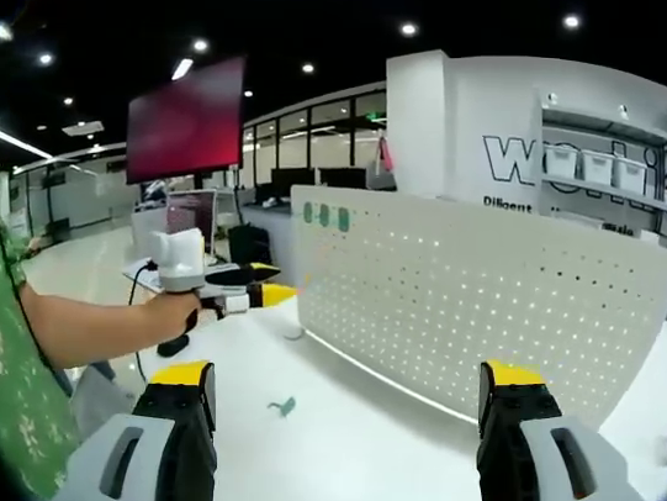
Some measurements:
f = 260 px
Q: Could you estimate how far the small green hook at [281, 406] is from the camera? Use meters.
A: Close to 0.41 metres.
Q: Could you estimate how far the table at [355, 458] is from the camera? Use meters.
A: Close to 0.31 metres.
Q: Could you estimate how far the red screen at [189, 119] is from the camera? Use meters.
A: Close to 0.65 metres.
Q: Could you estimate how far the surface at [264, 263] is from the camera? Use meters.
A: Close to 2.76 metres.
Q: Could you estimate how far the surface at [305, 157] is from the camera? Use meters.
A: Close to 4.66 metres.
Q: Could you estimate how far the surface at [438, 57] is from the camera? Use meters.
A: Close to 1.99 metres.
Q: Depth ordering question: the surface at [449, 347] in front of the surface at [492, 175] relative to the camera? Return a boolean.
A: True
